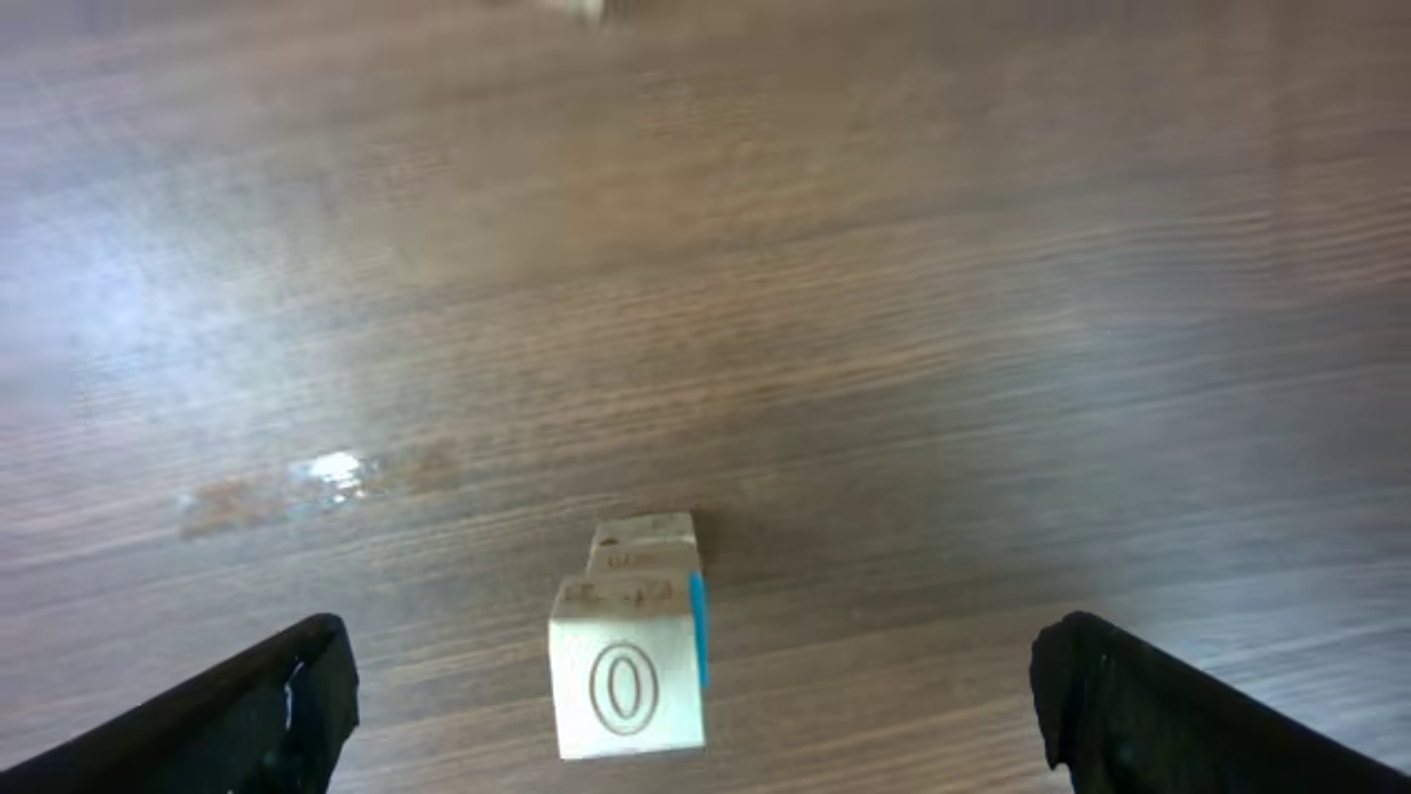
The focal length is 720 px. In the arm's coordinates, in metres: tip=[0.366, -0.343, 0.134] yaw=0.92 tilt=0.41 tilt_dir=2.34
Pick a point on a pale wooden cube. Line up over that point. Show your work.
Pale wooden cube: pixel (625, 658)
Where the gripper would land: (675, 479)
Offset right in the picture ≈ -0.012 m
Offset up in the picture ≈ -0.022 m
Picture right, in the arm's axes = (cos(yaw), sin(yaw)) = (cos(0.92), sin(0.92)) = (0.606, 0.796)
Picture up, in the arm's axes = (-sin(yaw), cos(yaw)) = (-0.796, 0.606)
Move = offset right · picture right + offset up · picture up = -0.012 · (0.606, 0.796) + (-0.022) · (-0.796, 0.606) = (0.010, -0.023) m
Target = tip + move = (0.366, -0.343) + (0.010, -0.023) = (0.376, -0.366) m
Distance to move = √(0.010² + (-0.023)²) = 0.025 m
Lined up before the move (within 0.02 m)? 0.025 ≥ 0.02, so no
